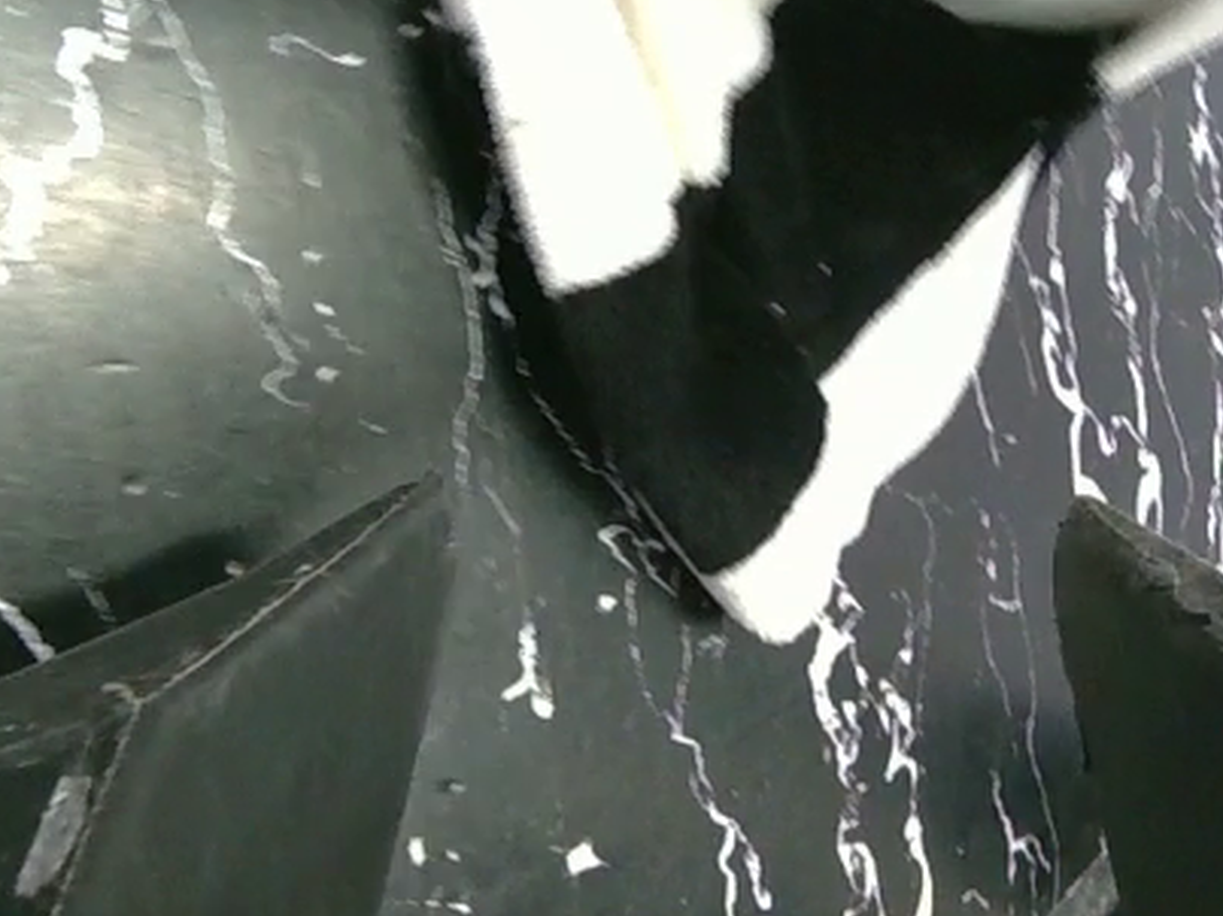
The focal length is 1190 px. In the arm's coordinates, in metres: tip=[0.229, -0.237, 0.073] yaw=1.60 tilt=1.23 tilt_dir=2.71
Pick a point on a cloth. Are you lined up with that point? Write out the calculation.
Cloth: at (772, 159)
Spot straight below the gripper: (455, 521)
Gap right in the picture ~ 0.058 m
Gap up in the picture ~ 0.070 m
Picture right, in the arm's axes = (cos(yaw), sin(yaw)) = (cos(1.60), sin(1.60)) = (-0.029, 1.000)
Picture up, in the arm's axes = (-sin(yaw), cos(yaw)) = (-1.000, -0.029)
Move = gap right * picture right + gap up * picture up = 0.058 * (-0.029, 1.000) + 0.070 * (-1.000, -0.029) = (-0.072, 0.056) m
New position = tip + move = (0.229, -0.237) + (-0.072, 0.056) = (0.157, -0.181) m
Length of the move = sqrt((-0.072)**2 + 0.056**2) = 0.091 m
Lined up (within 0.02 m)? 0.091 >= 0.02, so no
